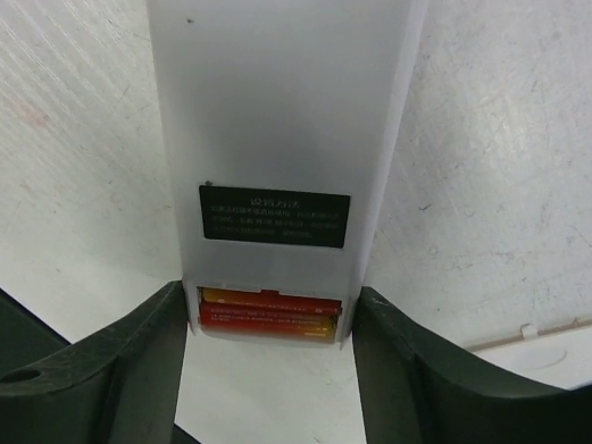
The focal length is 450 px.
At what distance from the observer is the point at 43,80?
11.4cm

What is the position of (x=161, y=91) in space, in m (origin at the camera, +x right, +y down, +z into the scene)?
(-0.030, -0.029, 0.101)

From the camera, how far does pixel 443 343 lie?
3.70 inches

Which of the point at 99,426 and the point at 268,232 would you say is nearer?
the point at 99,426

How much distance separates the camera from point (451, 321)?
0.526ft

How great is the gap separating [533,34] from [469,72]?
1.5 cm

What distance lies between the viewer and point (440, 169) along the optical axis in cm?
12.5

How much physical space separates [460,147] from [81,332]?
6.06 inches

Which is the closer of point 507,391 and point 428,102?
point 507,391

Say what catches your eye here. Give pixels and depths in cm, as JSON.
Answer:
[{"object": "thin white cover", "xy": [536, 342], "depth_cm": 16.2}, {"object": "remote control", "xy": [275, 103], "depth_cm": 9.8}, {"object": "scuffed white table", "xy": [508, 137], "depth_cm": 11.8}]

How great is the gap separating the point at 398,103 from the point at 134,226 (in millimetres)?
89

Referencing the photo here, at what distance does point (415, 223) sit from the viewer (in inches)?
5.33

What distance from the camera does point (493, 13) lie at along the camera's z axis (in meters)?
0.101

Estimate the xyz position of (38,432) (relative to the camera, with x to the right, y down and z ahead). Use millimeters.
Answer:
(-32, 26, 52)

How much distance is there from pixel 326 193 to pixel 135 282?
8.3cm

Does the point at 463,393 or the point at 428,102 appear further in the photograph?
the point at 428,102

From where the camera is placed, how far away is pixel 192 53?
0.093 m

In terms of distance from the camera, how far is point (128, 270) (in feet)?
0.499
